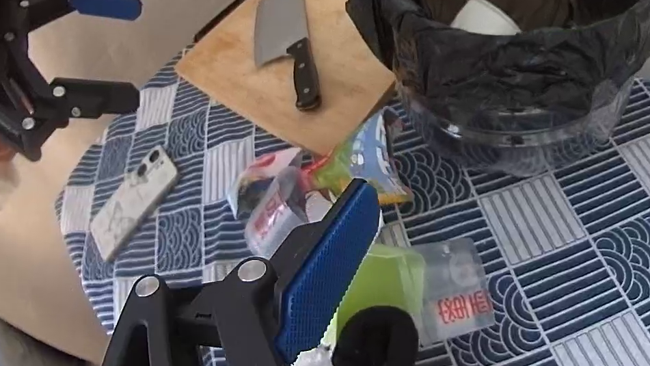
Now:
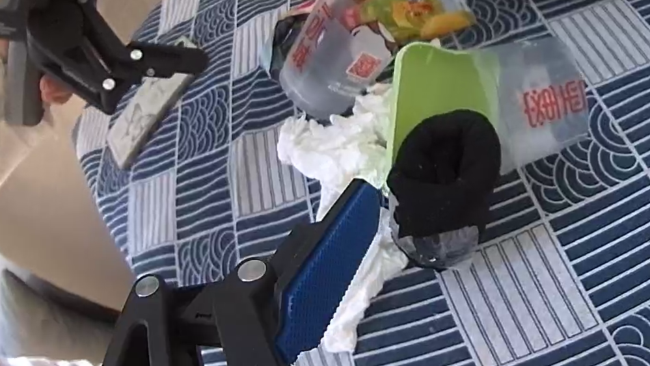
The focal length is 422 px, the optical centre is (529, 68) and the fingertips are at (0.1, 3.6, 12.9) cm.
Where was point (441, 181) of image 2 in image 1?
[372, 364]
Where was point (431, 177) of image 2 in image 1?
[364, 361]
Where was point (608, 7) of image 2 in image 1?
[536, 186]
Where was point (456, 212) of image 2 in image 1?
out of view
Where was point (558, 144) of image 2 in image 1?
[470, 329]
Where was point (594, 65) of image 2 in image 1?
[515, 246]
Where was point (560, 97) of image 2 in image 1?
[468, 303]
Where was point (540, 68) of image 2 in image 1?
[457, 269]
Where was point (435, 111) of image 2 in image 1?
[369, 304]
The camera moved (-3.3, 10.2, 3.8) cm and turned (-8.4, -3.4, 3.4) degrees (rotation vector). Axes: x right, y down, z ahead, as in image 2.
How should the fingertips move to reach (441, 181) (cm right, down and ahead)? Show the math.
Same point in image 1: (372, 364)
Lens distortion: too large to triangulate
Depth ≈ 19.3 cm
Right of the camera ≈ -4.2 cm
Down from the camera ≈ 5.4 cm
From the fingertips = (right, down, depth) − fingertips = (-4.2, 5.4, 19.3) − (0.1, 3.6, 12.9) = (-4.3, 1.8, 6.4) cm
Would closing now pinch that exact spot? no
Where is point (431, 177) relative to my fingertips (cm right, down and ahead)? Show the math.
Same point in image 1: (364, 361)
Lens distortion: too large to triangulate
Depth ≈ 19.3 cm
Right of the camera ≈ -4.7 cm
Down from the camera ≈ 5.2 cm
From the fingertips = (right, down, depth) − fingertips = (-4.7, 5.2, 19.3) − (0.1, 3.6, 12.9) = (-4.8, 1.6, 6.4) cm
Would closing now pinch that exact spot? no
